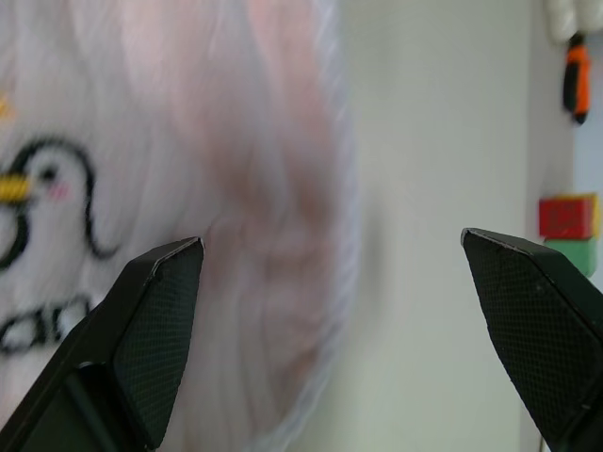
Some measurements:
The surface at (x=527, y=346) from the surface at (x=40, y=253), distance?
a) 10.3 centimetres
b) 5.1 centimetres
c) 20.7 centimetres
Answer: a)
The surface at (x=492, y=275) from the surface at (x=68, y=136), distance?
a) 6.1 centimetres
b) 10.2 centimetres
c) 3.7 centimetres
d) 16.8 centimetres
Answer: b)
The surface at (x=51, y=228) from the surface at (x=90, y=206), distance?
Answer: 1.0 centimetres
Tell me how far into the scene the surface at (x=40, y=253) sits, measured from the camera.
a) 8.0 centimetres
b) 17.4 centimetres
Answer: a)
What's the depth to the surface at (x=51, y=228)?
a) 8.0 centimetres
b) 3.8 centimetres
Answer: a)
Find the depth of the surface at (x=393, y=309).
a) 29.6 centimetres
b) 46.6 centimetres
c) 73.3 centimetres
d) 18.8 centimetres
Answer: d)
